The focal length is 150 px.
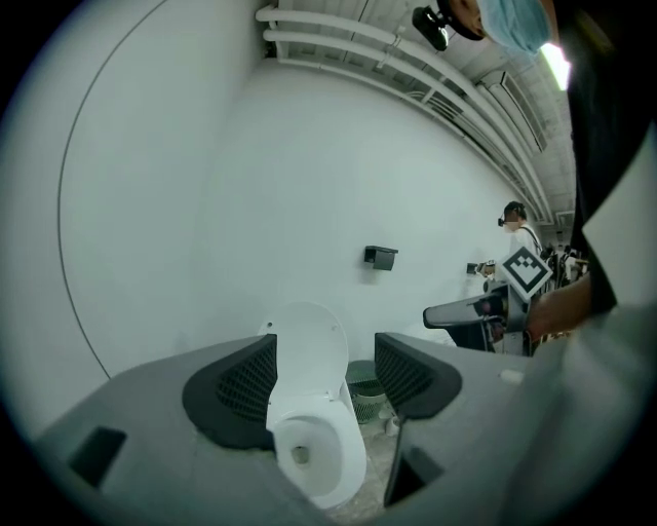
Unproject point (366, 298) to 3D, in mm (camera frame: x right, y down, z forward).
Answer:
(240, 253, 988)

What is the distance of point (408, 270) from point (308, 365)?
35.18 inches

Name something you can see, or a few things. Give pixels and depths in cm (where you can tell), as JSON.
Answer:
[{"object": "upright lid", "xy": [307, 353], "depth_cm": 55.8}, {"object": "open bowl", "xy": [307, 452]}]

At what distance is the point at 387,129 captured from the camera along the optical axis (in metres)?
0.970

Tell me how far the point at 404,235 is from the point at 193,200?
1355 millimetres

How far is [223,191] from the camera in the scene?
0.754 meters

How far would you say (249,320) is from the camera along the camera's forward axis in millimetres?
823

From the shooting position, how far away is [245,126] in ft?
2.456

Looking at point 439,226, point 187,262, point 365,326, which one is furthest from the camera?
point 439,226

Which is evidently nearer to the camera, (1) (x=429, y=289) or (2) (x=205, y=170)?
(2) (x=205, y=170)

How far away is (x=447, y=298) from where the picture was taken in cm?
118.3

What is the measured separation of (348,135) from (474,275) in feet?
5.841

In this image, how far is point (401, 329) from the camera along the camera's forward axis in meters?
1.074

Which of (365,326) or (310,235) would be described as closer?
(310,235)

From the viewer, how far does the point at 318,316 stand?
0.590m

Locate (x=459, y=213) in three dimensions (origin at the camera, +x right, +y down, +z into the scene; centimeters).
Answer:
(121.0, -44.0, 117.9)

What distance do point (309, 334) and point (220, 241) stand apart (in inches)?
27.45

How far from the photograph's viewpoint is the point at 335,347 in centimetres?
58.1
